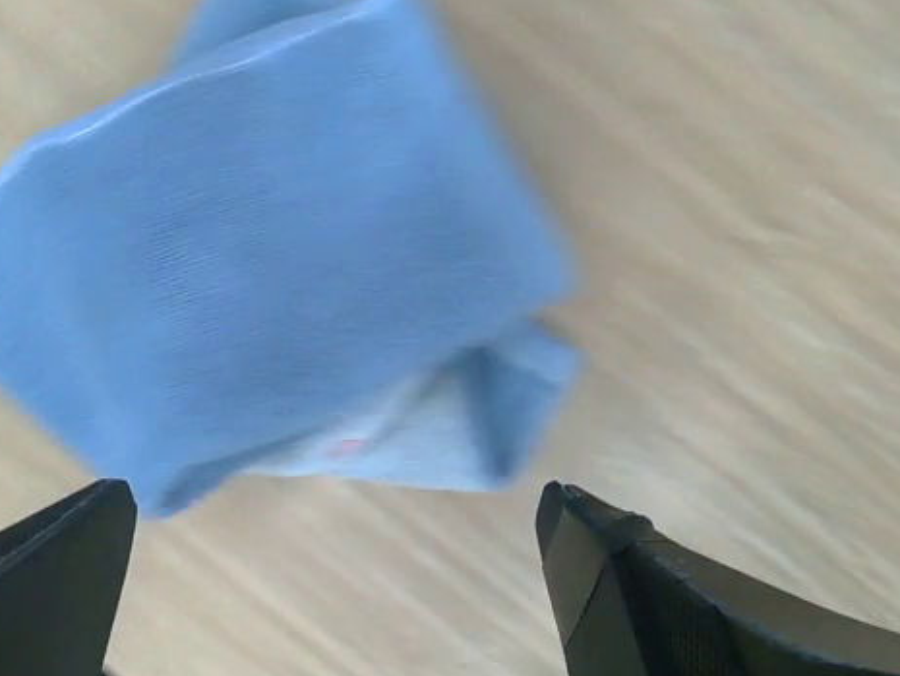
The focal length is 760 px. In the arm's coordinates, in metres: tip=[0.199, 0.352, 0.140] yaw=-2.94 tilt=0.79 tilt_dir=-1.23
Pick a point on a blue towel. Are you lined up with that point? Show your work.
Blue towel: pixel (279, 264)
Where the gripper would land, going straight down: (378, 442)
Offset right in the image ≈ -0.027 m
Offset up in the image ≈ 0.053 m
Image right, in the arm's axes = (cos(yaw), sin(yaw)) = (cos(-2.94), sin(-2.94)) = (-0.980, -0.200)
Image up, in the arm's axes = (-sin(yaw), cos(yaw)) = (0.200, -0.980)
Move = offset right × image right + offset up × image up = -0.027 × (-0.980, -0.200) + 0.053 × (0.200, -0.980) = (0.037, -0.047) m
New position = tip + move = (0.199, 0.352) + (0.037, -0.047) = (0.236, 0.305) m
Distance to move = √(0.037² + (-0.047)²) = 0.060 m
Lined up (within 0.02 m)? 0.060 ≥ 0.02, so no
